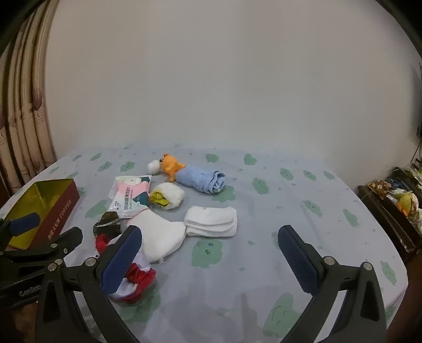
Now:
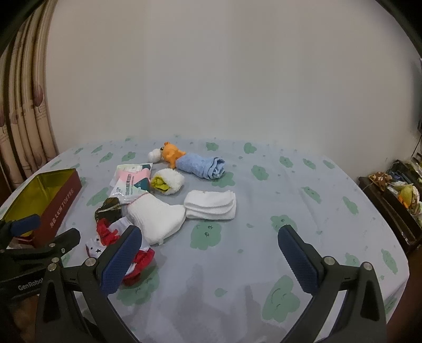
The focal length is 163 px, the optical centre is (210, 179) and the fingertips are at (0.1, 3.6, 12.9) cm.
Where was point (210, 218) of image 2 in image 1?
[211, 235]
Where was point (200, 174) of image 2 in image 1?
[200, 188]
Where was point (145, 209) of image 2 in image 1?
[145, 225]
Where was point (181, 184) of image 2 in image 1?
[181, 198]
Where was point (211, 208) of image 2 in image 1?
[212, 225]
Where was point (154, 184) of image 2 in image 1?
[154, 199]
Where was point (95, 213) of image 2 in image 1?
[93, 227]
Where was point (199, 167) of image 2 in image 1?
[199, 181]
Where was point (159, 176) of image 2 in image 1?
[159, 191]
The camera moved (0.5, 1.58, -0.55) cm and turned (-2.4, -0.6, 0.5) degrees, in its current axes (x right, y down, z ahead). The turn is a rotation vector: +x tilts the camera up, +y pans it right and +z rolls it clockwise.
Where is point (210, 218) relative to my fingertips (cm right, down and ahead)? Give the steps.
Match in image 1: (211, 235)
Lens distortion: small
With the camera's turn undone = (211, 235) rotated by (2.4, 0.6, -0.5) degrees = (213, 227)
Disparity in y = 227 − 218 = 9 px, too small to triangulate
Depth ≈ 25.4 cm
Right of the camera ≈ 0.1 cm
Down from the camera ≈ 6.2 cm
From the fingertips = (right, down, depth) − fingertips = (0.1, 6.2, 25.4) − (0.1, 3.6, 12.9) = (0.0, 2.6, 12.5) cm
Between the fingers? no
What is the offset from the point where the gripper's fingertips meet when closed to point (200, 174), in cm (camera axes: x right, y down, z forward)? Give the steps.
Match in image 1: (200, 188)
Lens distortion: small
With the camera's turn undone = (200, 188) rotated by (2.4, 0.6, -0.5) degrees = (202, 181)
Disparity in y = 181 − 174 = 7 px, too small to triangulate
Depth ≈ 35.9 cm
Right of the camera = (x − centre x) × depth / focal length = (200 − 210) × 35.9 / 163 = -2.2 cm
Down from the camera = (y − centre y) × depth / focal length = (174 − 179) × 35.9 / 163 = -1.1 cm
From the fingertips = (right, down, depth) − fingertips = (-2.2, -1.1, 35.9) − (0.1, 3.6, 12.9) = (-2.3, -4.7, 23.0) cm
Between the fingers? no
